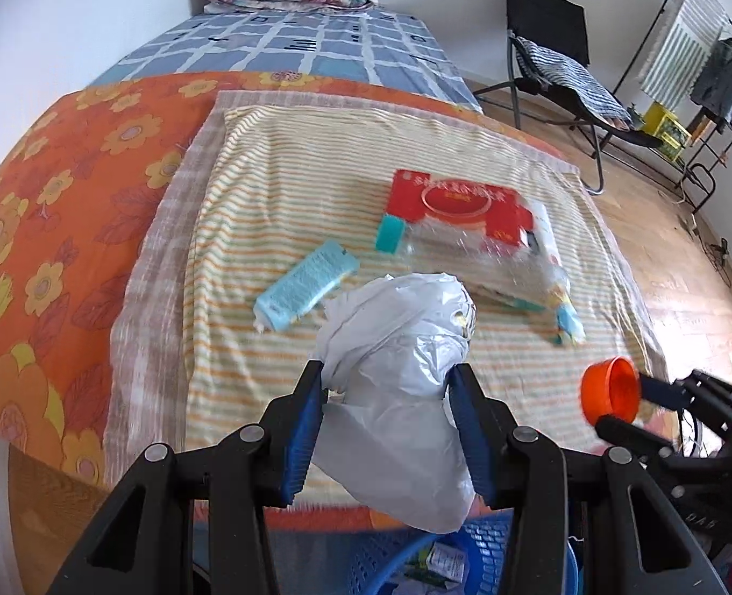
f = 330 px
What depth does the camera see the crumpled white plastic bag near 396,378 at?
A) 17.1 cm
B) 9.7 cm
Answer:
B)
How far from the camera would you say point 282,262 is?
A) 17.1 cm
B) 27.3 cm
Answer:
B)
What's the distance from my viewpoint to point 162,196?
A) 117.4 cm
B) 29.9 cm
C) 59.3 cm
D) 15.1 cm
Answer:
B)
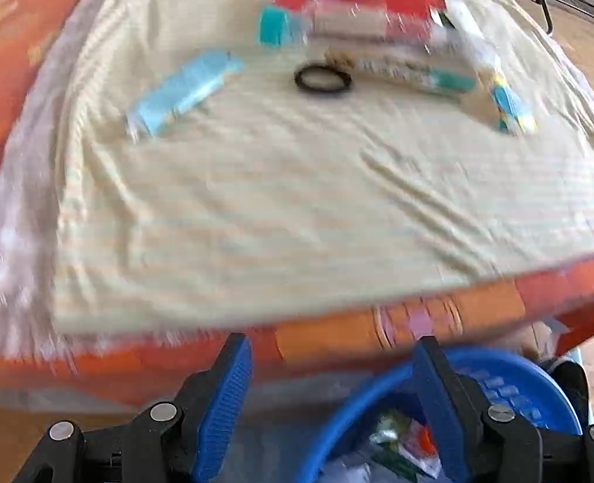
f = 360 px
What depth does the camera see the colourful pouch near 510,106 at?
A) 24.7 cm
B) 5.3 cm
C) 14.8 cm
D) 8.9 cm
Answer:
A)
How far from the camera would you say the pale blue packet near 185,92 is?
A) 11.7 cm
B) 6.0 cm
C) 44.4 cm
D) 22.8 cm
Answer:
D)
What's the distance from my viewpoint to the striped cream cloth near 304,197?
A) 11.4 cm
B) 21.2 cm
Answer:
B)
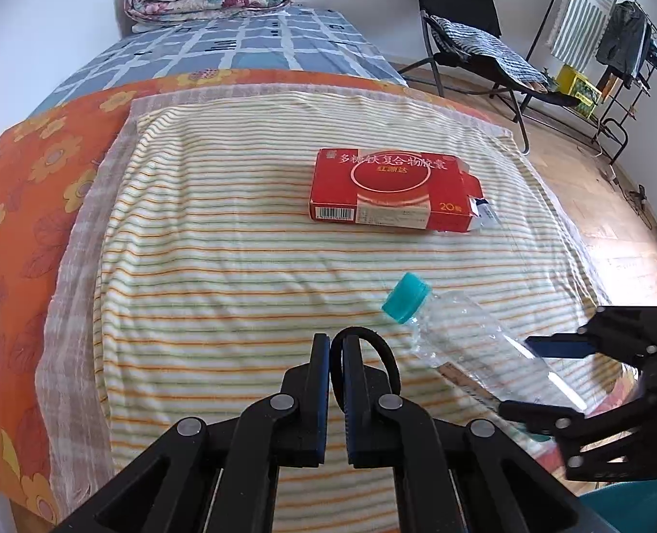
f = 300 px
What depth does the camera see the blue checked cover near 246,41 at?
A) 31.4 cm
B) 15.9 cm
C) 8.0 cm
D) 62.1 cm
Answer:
D)
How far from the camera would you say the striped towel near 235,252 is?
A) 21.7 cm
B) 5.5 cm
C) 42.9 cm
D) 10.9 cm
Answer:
A)
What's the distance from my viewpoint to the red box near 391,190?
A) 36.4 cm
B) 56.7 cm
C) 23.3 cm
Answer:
C)
